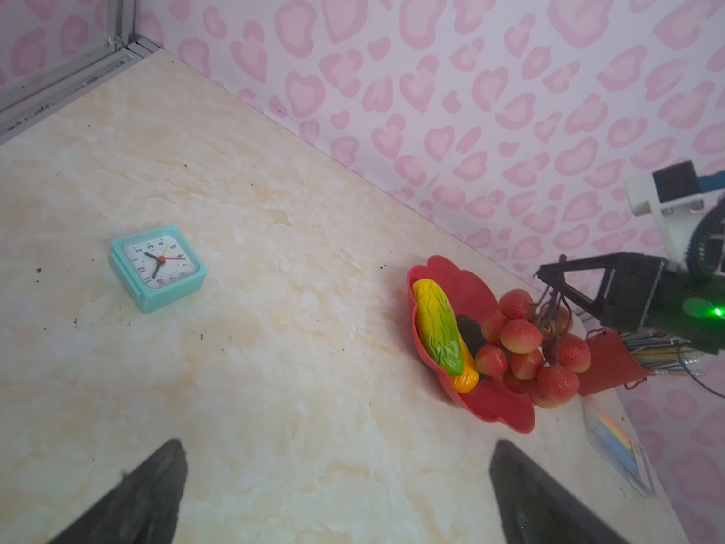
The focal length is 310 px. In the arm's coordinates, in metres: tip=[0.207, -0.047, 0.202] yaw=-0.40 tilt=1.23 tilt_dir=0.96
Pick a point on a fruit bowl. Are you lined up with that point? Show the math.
Fruit bowl: at (494, 404)
Where the gripper would land if lowered straight down: (189, 523)
Offset right in the image ≈ 0.362 m
Offset up in the image ≈ 0.136 m
Image right, in the arm's axes = (cos(yaw), sin(yaw)) = (cos(-0.40), sin(-0.40)) = (0.921, -0.389)
Image up, in the arm's axes = (-sin(yaw), cos(yaw)) = (0.389, 0.921)
Move = offset right * image right + offset up * image up = 0.362 * (0.921, -0.389) + 0.136 * (0.389, 0.921) = (0.386, -0.016) m
Goal = tip + move = (0.207, -0.047) + (0.386, -0.016) = (0.593, -0.063) m
Distance to move = sqrt(0.386^2 + (-0.016)^2) = 0.386 m
Lined up (within 0.02 m)? 0.386 >= 0.02, so no
